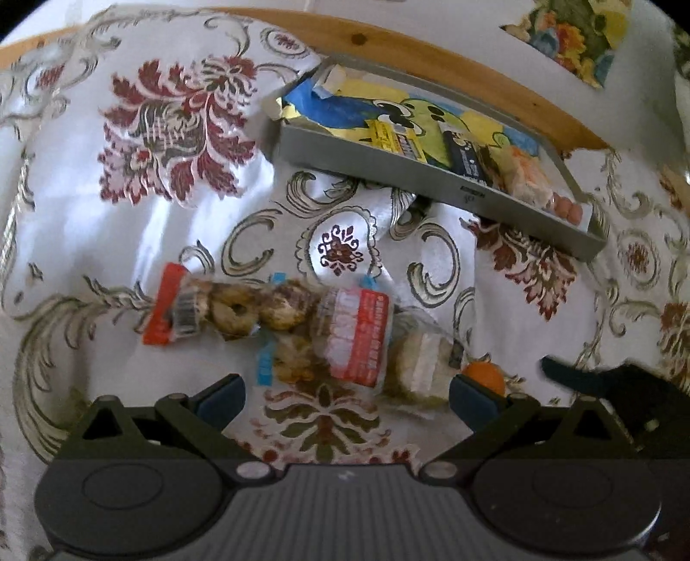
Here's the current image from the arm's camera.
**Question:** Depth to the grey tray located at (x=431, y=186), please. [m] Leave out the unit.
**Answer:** 0.250

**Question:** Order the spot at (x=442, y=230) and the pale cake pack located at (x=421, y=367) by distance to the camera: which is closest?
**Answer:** pale cake pack located at (x=421, y=367)

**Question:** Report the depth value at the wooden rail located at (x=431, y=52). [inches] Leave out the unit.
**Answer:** 13.5

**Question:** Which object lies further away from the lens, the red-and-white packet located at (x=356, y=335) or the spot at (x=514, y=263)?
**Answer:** spot at (x=514, y=263)

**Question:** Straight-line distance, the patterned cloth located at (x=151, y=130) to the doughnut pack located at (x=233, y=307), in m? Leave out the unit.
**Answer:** 0.166

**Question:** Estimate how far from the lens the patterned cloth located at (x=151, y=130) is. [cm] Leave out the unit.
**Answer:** 19.0

